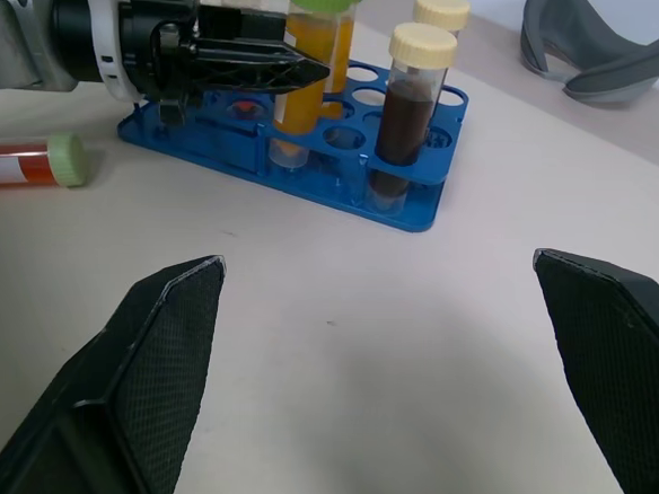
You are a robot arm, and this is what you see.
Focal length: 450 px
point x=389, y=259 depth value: 278 mm.
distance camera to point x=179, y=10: 216 mm.
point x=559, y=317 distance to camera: 91 mm.
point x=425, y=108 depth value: 247 mm.
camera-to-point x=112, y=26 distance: 211 mm.
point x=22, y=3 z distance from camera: 209 mm.
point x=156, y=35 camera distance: 217 mm.
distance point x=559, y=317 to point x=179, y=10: 216 mm.
